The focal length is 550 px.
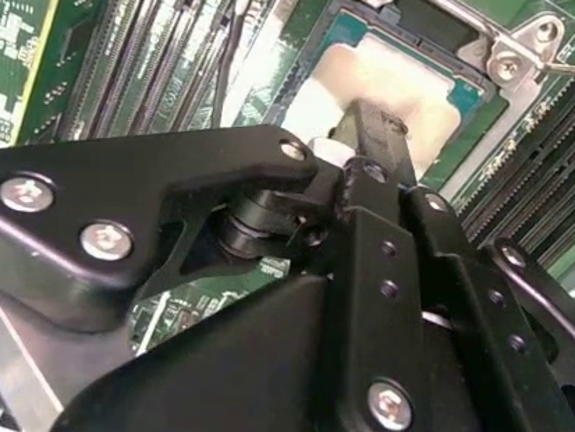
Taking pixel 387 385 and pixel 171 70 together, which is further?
pixel 171 70

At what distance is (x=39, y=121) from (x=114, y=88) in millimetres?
24

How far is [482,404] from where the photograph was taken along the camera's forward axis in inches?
3.07

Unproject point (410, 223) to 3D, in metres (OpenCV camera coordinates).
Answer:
(0.027, 0.002, 0.119)

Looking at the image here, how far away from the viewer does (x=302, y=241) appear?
0.376 ft

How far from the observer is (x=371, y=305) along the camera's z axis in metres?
0.076

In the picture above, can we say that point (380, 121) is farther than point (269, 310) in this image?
Yes

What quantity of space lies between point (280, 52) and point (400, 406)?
109 mm

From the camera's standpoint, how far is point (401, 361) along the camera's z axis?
2.76 inches

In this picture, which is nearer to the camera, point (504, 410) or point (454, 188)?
point (504, 410)

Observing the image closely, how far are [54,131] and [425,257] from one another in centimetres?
11.4

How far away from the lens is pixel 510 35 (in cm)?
13.8

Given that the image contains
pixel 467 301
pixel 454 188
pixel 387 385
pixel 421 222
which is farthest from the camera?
pixel 454 188

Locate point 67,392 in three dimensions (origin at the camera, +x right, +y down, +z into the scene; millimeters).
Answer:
(-24, 19, 64)

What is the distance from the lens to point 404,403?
65mm

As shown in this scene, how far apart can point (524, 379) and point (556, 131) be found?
102mm

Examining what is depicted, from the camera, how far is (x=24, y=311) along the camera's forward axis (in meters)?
0.070

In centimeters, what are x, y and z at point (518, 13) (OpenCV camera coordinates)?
(6.1, -5.3, 13.6)

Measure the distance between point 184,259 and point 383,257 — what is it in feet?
0.126

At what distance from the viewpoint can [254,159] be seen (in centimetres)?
10.3

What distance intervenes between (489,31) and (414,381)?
10.3cm

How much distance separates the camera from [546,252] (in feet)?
0.592

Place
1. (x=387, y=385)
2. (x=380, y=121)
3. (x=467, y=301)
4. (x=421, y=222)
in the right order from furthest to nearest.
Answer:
(x=380, y=121) → (x=421, y=222) → (x=467, y=301) → (x=387, y=385)
